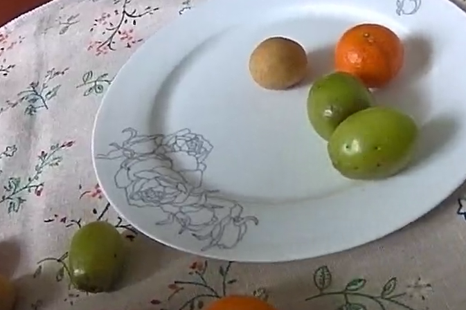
How wide do my fingers need to spread to hold the green fruit located at <372, 142>? [mm] Digits only.
Answer: 34
Tell me the distance from the viewpoint to the white plate. [mm] Digits only.
Answer: 242
Using depth, how far is the white plate located at <211, 162> from the green fruit located at <372, 142>? [mm] Digits only.
Answer: 83
